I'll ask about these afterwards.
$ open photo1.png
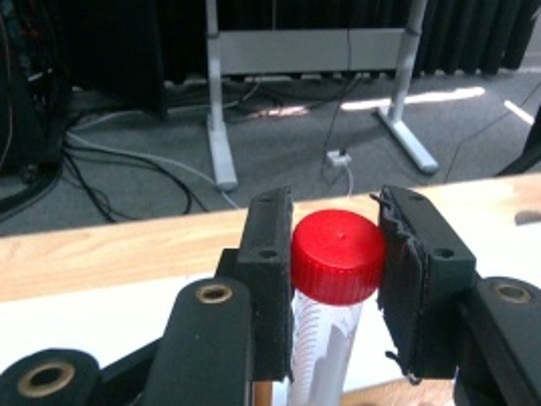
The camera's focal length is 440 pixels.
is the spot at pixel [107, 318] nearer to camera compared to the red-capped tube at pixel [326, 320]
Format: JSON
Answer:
{"result": false}
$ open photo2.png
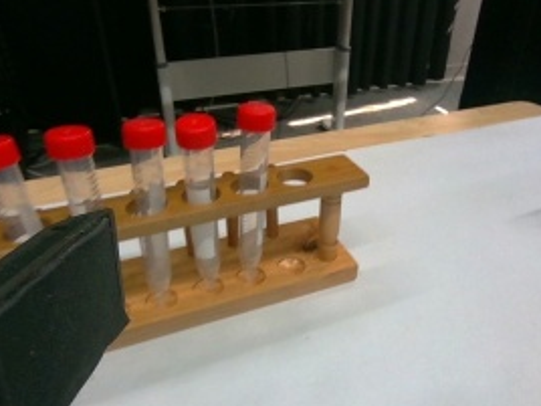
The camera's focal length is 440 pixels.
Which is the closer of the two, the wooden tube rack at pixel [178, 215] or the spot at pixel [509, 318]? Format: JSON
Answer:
{"result": "wooden tube rack at pixel [178, 215]"}
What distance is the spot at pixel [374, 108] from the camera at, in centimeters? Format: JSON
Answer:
{"result_cm": 230.5}
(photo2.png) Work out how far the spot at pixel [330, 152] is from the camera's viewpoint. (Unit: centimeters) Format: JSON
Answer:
{"result_cm": 54.2}
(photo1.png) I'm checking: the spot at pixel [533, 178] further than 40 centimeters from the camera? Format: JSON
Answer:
{"result": true}
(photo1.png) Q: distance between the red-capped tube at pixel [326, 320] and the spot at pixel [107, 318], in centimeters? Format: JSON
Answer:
{"result_cm": 25.6}
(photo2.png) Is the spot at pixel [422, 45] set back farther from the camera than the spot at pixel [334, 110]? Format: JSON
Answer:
{"result": true}
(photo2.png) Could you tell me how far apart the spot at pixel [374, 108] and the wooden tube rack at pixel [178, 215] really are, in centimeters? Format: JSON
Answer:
{"result_cm": 220.8}
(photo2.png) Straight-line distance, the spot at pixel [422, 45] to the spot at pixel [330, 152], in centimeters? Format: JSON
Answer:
{"result_cm": 223.2}
